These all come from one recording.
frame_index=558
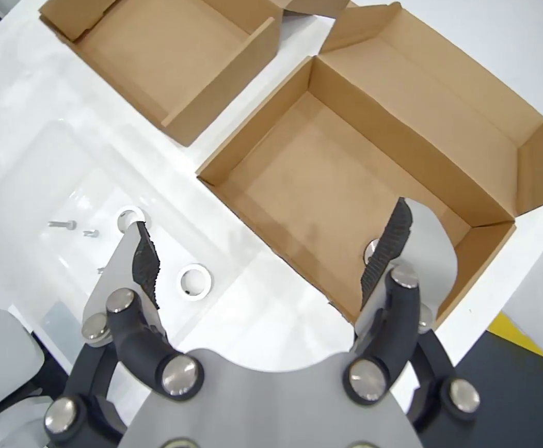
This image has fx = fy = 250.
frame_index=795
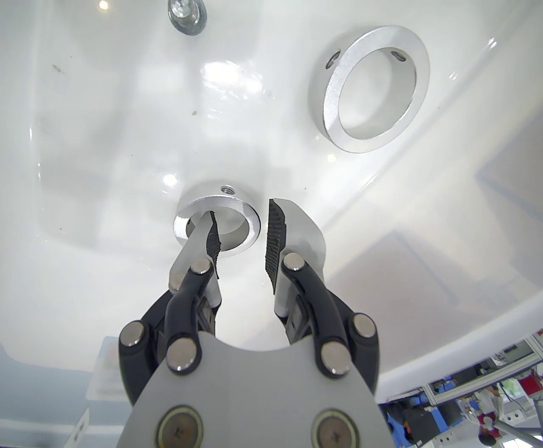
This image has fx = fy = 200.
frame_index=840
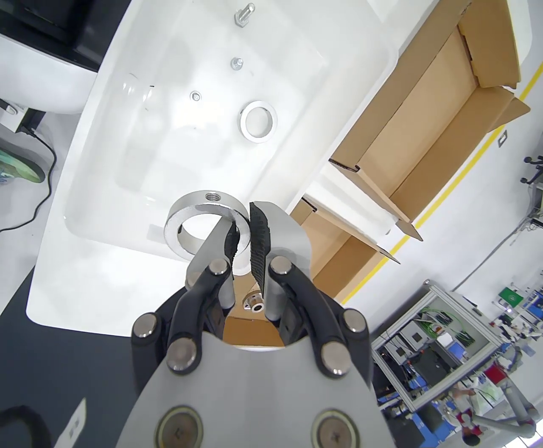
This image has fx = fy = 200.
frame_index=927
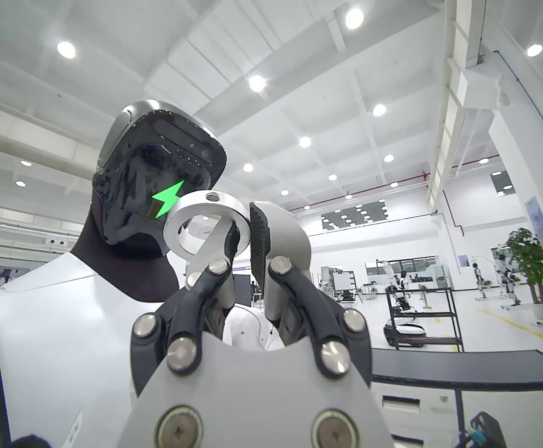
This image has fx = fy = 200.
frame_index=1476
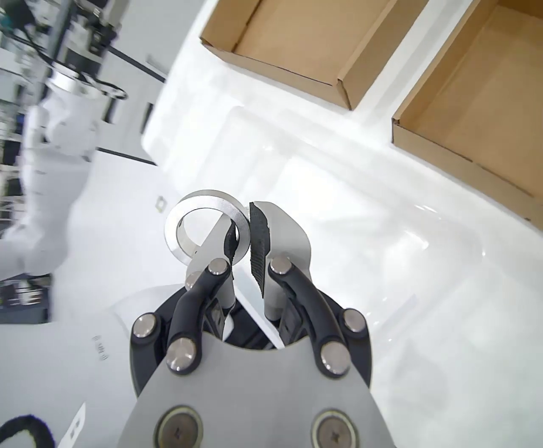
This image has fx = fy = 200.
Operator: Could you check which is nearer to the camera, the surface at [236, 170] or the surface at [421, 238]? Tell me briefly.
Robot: The surface at [421, 238], I think.
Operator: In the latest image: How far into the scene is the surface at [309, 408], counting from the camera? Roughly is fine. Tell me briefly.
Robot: 5 cm from the camera.
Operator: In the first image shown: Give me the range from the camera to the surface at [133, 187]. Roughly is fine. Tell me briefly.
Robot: Roughly 38 cm.
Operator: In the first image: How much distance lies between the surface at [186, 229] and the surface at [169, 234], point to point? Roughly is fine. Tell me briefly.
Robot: Somewhere around 3 cm.
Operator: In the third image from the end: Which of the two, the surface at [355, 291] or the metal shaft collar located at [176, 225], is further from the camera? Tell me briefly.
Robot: The surface at [355, 291], by depth.
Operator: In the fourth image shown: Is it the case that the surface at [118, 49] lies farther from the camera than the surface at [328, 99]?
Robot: No.
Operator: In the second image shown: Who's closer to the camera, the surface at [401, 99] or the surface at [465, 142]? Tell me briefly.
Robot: That would be the surface at [401, 99].
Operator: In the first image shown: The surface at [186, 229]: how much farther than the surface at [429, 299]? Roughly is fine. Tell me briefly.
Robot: That's about 28 cm.
